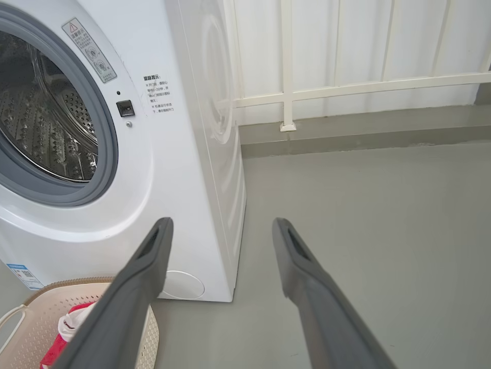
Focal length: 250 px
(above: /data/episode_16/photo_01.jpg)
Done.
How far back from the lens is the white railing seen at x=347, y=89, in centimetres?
Roughly 114.3 cm
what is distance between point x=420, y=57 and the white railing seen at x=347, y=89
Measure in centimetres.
Roughly 31.5 cm
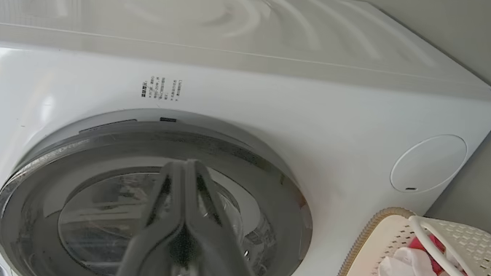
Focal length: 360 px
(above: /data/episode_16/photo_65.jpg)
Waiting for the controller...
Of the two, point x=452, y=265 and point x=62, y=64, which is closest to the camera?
Point x=62, y=64
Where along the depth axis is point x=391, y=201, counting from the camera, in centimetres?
Roughly 61.5 cm
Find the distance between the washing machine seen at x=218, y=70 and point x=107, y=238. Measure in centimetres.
Roughly 35.4 cm
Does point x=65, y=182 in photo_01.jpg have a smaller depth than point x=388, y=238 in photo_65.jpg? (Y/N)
Y
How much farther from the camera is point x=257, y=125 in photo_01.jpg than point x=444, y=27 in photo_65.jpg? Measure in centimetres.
60.8 cm
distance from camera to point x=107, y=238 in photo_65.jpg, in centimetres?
Roughly 57.8 cm
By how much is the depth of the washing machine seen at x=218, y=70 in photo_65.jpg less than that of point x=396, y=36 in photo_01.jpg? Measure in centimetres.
64.9 cm
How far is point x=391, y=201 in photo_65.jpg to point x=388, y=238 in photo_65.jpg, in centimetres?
Roughly 5.6 cm
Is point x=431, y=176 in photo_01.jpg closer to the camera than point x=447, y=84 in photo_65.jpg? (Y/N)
N
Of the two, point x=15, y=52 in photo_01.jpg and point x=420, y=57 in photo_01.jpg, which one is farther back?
Point x=420, y=57 in photo_01.jpg
